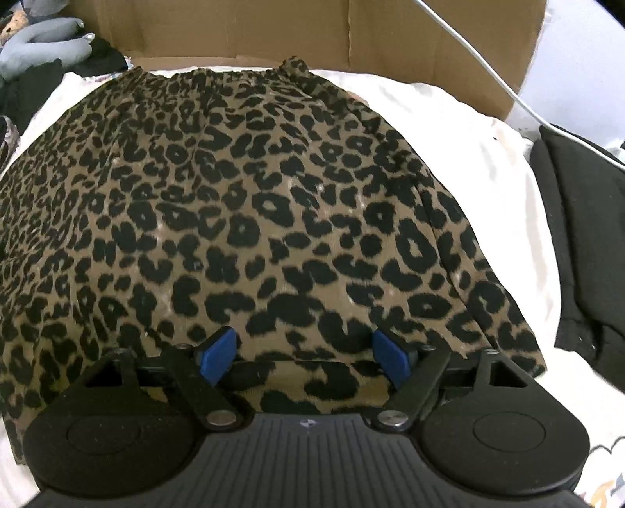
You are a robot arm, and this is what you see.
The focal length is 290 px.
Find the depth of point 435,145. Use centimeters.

Maybe 23.3 cm.

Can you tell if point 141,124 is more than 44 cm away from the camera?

no

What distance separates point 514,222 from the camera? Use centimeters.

The depth is 18.8 cm.

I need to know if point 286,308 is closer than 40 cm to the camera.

yes

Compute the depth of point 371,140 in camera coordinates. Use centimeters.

Close to 22.2 cm.

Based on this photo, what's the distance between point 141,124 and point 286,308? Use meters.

Estimated: 0.247 m.

